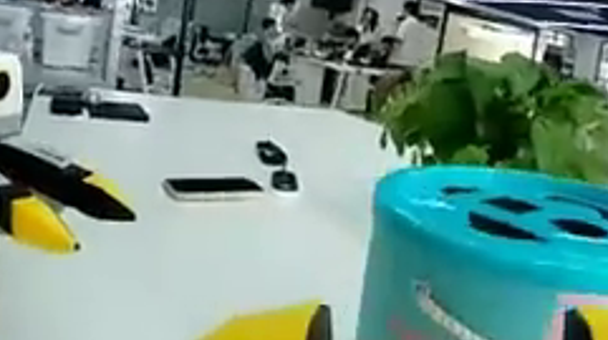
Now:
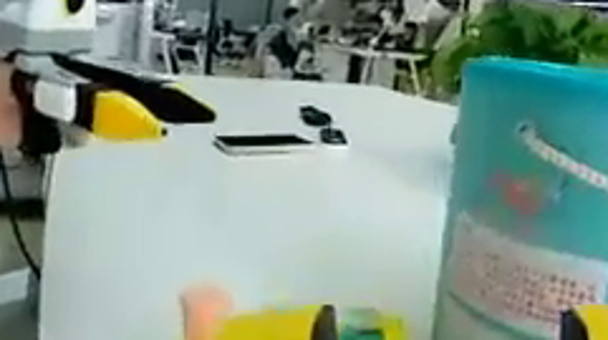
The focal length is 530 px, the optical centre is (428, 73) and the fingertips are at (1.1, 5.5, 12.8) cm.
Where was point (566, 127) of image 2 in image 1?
[462, 293]
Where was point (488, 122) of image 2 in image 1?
[390, 272]
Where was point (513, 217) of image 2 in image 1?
out of view
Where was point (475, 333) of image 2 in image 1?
out of view
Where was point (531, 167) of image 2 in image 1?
[426, 325]
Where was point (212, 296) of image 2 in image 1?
out of view
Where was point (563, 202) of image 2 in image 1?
out of view
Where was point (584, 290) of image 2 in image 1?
out of view
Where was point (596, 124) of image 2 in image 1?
[493, 295]
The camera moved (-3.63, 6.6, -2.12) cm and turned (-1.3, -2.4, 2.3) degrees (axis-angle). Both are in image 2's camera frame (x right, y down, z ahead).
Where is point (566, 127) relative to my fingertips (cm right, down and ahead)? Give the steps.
Match in image 1: (462, 293)
Lens distortion: too large to triangulate
Estimated depth ≈ 23.9 cm
Right of the camera ≈ 6.4 cm
Down from the camera ≈ 2.5 cm
Offset = (right, down, depth) − fingertips = (6.4, 2.5, 23.9) − (1.1, 5.5, 12.8) = (5.3, -3.0, 11.1) cm
If I closed now, would that point be between the fingertips? no
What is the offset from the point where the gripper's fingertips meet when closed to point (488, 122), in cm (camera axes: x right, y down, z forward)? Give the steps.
Match in image 1: (390, 272)
Lens distortion: small
Corrected for the turn = (390, 272) rotated by (1.3, 2.4, -2.3) degrees = (420, 259)
Shift in y = 259 − 122 = 137 px
Pixels from centre = 259 − 73 = 186 px
Depth = (focal length × move down − pixels from centre × move ahead) ÷ shift = (530 × 6.6 − 186 × (-2.12)) ÷ 137 = (3498 − (-394.32)) ÷ 137 = 3892.32 ÷ 137 = 28.4 cm
Right of the camera = (x − centre x) × depth ÷ focal length = (488 − 428) × 28.4 ÷ 530 = 3.2 cm
Down from the camera = (y − centre y) × depth ÷ focal length = (122 − 73) × 28.4 ÷ 530 = 2.6 cm
Offset = (right, down, depth) − fingertips = (3.2, 2.6, 28.4) − (1.1, 5.5, 12.8) = (2.1, -2.9, 15.6) cm
If I closed now, would that point be between the fingertips? no
